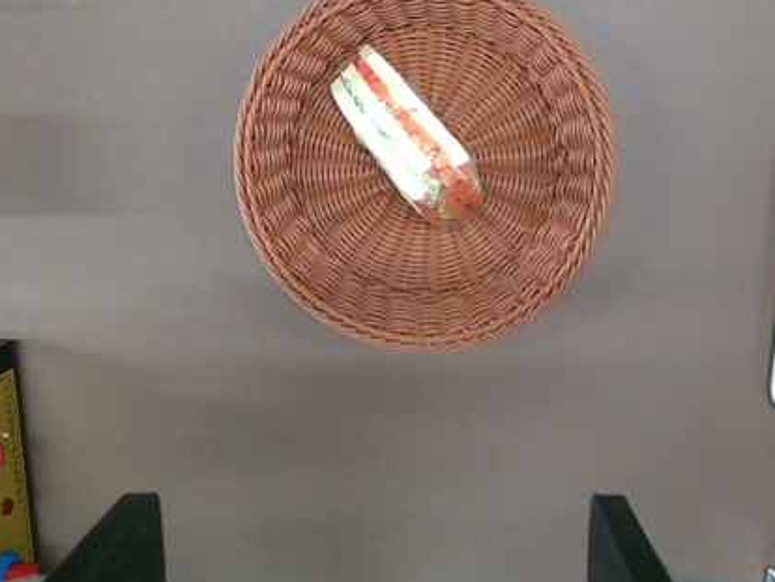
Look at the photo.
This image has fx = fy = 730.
distance from camera to the sandwich near (407, 133)? -> ~51.1 centimeters
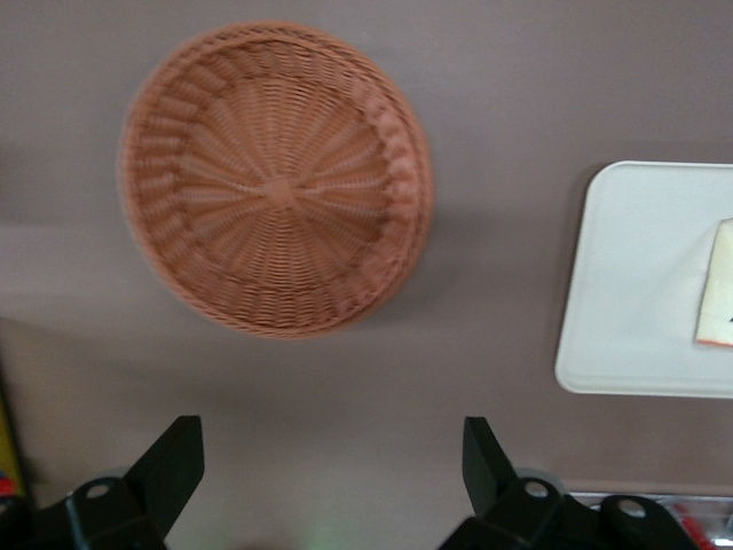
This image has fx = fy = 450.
distance from camera to the basket near (275, 178)? -> ~45.3 centimeters
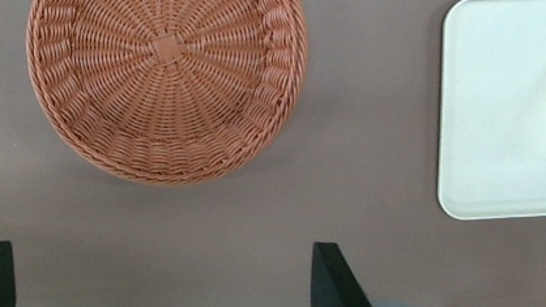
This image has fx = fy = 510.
distance from camera to the basket near (165, 45)? -> ~57.1 centimeters
